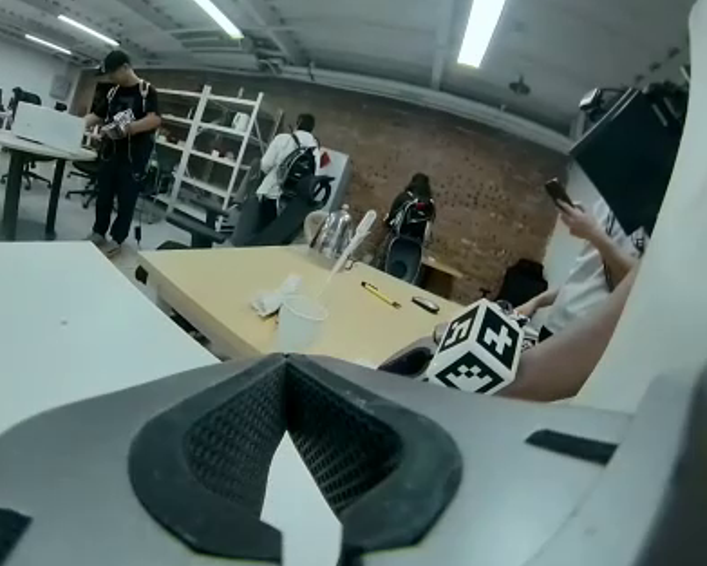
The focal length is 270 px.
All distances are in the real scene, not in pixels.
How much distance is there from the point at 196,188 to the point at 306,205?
123.64 inches

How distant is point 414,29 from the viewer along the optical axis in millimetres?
2032

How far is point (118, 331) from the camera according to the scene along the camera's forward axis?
25.8 centimetres

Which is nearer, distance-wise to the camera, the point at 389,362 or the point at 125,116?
the point at 389,362

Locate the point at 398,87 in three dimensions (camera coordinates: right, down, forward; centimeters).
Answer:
(64.5, -221.5, 274.1)

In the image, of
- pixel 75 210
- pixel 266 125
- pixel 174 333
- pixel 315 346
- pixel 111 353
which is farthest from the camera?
pixel 266 125

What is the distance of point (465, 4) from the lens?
1.500 meters

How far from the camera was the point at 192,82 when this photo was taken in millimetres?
3386

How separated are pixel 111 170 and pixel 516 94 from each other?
164.70 inches

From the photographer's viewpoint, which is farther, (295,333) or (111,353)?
(295,333)

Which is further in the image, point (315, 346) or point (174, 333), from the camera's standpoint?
point (315, 346)

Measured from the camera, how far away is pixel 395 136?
317.4cm

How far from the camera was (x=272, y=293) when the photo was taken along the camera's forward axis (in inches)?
19.69

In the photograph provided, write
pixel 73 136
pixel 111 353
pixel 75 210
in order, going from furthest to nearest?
pixel 75 210 → pixel 73 136 → pixel 111 353

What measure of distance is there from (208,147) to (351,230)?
3.412 metres

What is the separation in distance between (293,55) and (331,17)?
3.045 feet

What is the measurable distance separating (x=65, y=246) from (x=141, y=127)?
5.281 feet

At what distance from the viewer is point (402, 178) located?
324.9 centimetres

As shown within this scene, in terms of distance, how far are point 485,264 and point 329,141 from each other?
8.109 feet

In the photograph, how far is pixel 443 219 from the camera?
326.0 cm

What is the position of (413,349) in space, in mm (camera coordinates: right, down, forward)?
(86, 96, 410)

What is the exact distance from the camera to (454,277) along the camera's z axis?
317.3 cm

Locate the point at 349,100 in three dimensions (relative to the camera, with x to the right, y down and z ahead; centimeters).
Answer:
(6.1, -240.1, 316.5)
